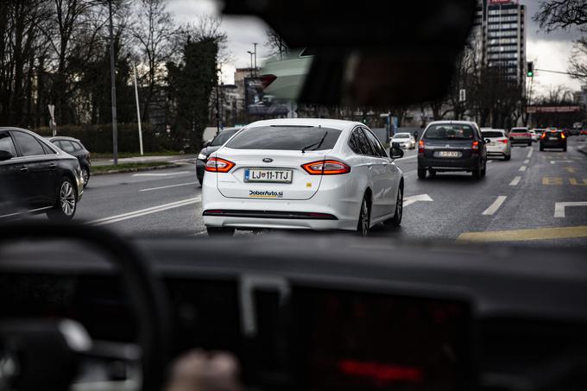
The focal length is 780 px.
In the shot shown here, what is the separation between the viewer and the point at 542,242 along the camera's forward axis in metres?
9.73

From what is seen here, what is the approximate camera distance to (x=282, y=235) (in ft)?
8.61

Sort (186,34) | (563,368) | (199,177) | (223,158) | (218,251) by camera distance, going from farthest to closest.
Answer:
(186,34) → (199,177) → (223,158) → (218,251) → (563,368)

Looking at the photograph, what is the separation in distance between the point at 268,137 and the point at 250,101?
5172 cm

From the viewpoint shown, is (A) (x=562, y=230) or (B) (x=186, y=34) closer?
(A) (x=562, y=230)

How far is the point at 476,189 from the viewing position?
18969 millimetres

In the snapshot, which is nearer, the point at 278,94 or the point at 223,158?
the point at 278,94

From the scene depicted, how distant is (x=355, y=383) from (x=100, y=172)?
93.3ft

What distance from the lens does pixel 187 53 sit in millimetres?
44969

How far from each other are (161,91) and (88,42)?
53.5 ft

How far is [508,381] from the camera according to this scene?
1.83m

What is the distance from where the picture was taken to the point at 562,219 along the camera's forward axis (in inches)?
489

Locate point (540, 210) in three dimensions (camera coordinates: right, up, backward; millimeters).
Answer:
(4405, -261, -13961)

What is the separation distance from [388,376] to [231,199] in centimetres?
693

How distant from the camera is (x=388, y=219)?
478 inches

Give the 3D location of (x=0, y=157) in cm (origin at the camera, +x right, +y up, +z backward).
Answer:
(-421, 55, -1125)

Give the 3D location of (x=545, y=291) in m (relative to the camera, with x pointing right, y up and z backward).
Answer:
(0.59, -0.22, -1.83)

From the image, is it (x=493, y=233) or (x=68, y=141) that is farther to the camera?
(x=68, y=141)

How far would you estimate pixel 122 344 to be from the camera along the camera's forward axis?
8.01 ft

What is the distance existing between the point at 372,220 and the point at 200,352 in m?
7.84

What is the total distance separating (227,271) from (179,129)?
186 ft

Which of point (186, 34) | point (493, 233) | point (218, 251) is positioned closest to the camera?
point (218, 251)

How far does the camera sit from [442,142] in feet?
75.7
